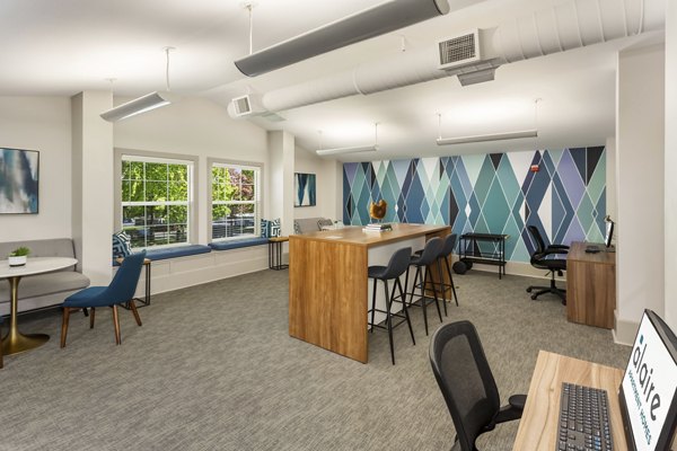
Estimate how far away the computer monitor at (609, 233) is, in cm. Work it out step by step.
Opposite edges: (609, 215), (608, 247)
True span ≈ 40.3 cm
Apparent span = sqrt((609 - 608)^2 + (247 - 215)^2) = 32 px
Focal length ≈ 360 px
Depth = focal length * true span / apparent span = 360 * 40.3 / 32 = 453.4 cm
